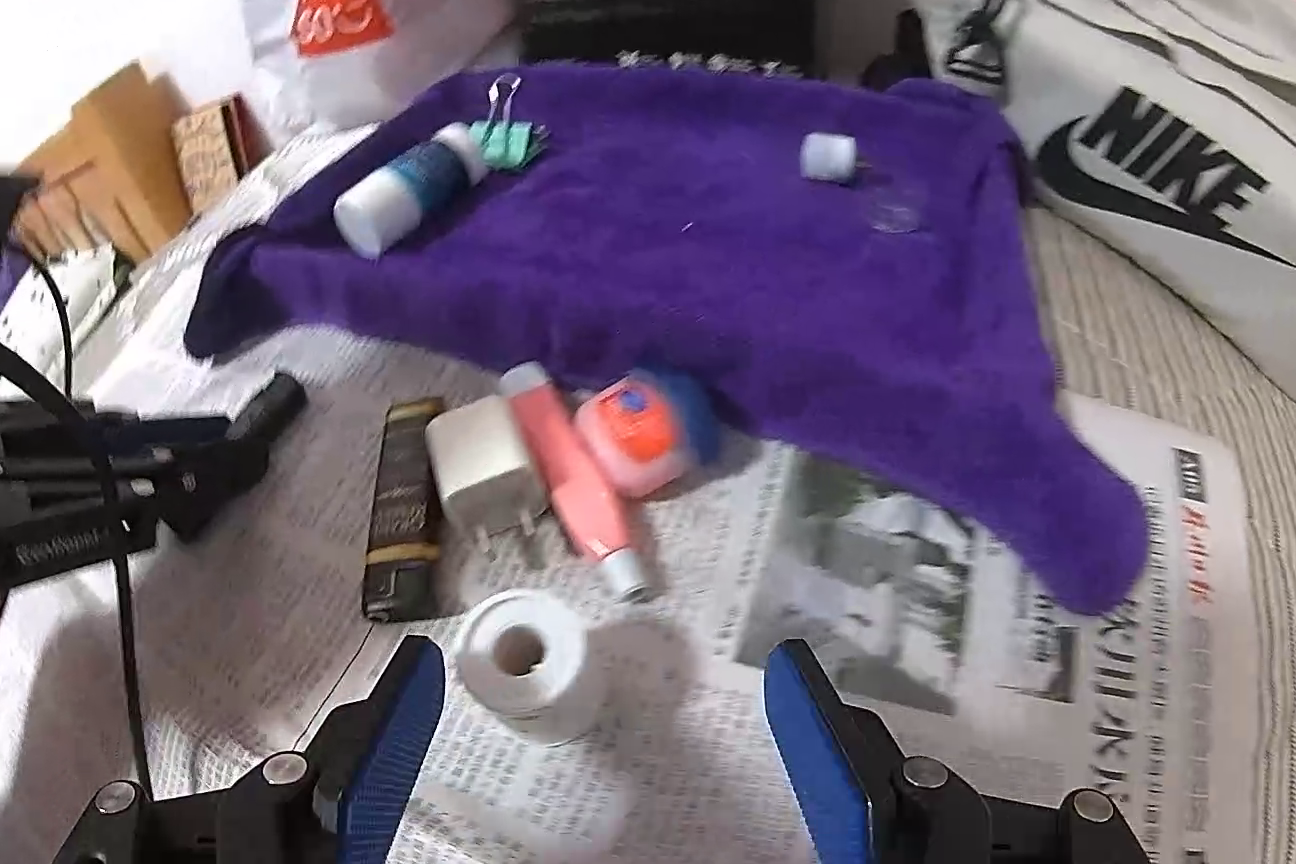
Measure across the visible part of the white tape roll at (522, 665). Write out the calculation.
Physical size ≈ 2.7 cm
Edges: (494, 714), (575, 614)
Apparent size = √((575 − 494)² + (714 − 614)²) = 129 px
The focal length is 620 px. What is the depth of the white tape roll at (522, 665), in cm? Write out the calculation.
Distance from the camera = focal length × physical size ÷ apparent size = 620 × 2.7 ÷ 129 = 13.0 cm
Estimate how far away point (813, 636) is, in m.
0.15
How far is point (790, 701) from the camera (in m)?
0.10
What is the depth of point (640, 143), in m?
0.29
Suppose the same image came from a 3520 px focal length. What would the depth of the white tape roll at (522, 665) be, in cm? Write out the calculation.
Distance from the camera = focal length × physical size ÷ apparent size = 3520 × 2.7 ÷ 129 = 73.7 cm
